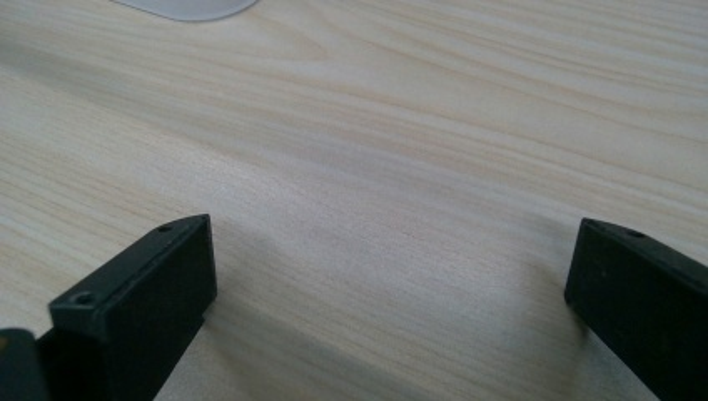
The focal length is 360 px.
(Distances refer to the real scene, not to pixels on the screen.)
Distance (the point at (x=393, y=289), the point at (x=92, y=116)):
11.5 cm
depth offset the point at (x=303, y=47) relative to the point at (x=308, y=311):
4.1 cm
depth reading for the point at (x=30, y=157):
11.5 cm
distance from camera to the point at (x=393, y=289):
9.7 cm
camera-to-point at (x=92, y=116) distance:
12.2 cm
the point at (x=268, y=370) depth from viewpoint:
8.9 cm
